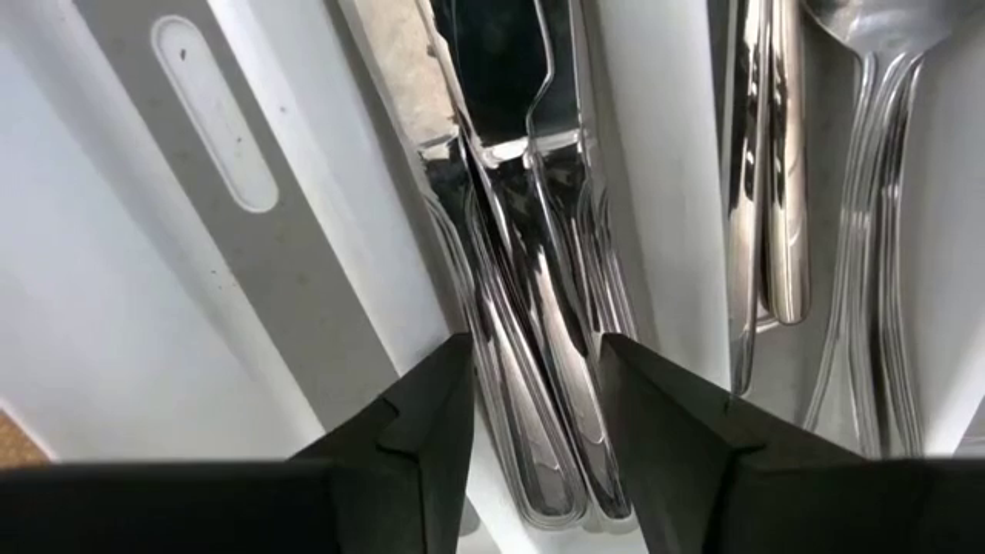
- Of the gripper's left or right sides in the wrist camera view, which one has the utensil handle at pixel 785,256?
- right
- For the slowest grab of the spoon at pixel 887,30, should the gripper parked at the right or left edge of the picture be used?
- left
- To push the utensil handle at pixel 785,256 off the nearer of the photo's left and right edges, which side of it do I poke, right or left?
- left
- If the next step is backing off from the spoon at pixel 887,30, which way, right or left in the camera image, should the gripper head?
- left
